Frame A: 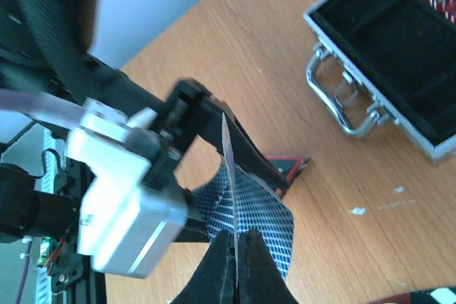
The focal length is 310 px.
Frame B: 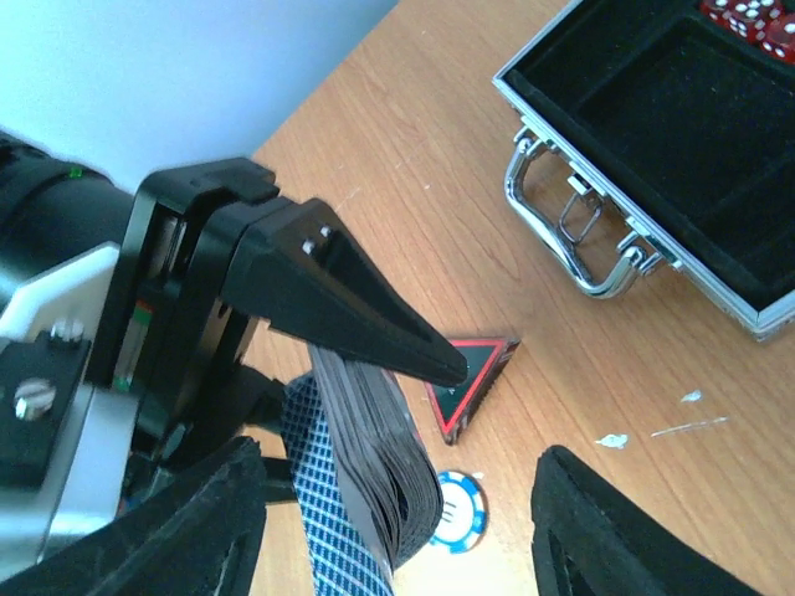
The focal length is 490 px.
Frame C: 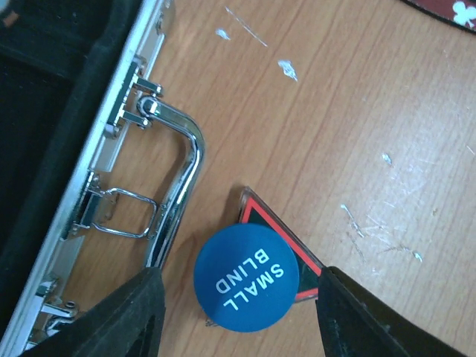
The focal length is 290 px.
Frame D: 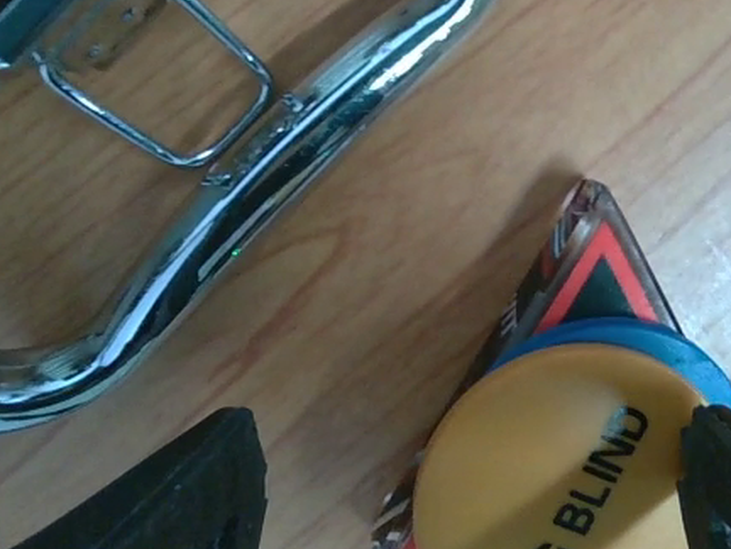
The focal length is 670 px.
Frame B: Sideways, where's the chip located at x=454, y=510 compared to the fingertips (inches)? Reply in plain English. Lining my fingers up with the chip located at x=454, y=510 takes a sideways move of 1.1 inches to the right.
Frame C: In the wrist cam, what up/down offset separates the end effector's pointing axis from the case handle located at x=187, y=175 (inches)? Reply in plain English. In the wrist camera image, the vertical offset of the case handle located at x=187, y=175 from the gripper's pointing line is 0.6 inches up.
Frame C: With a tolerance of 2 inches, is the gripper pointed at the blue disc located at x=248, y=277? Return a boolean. true
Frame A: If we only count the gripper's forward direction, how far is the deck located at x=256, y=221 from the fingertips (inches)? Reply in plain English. Along the tool axis, the deck located at x=256, y=221 sits beyond the tool tip by 2.1 inches.
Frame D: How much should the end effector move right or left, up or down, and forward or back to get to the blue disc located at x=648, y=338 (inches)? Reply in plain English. For the tool tip to get to the blue disc located at x=648, y=338, move it 1.0 inches to the right, 0.6 inches up and 0.3 inches forward.
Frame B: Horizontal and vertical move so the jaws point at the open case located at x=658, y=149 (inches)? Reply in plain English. Getting the TCP in line with the open case located at x=658, y=149 takes 5.1 inches to the right and 1.0 inches up.
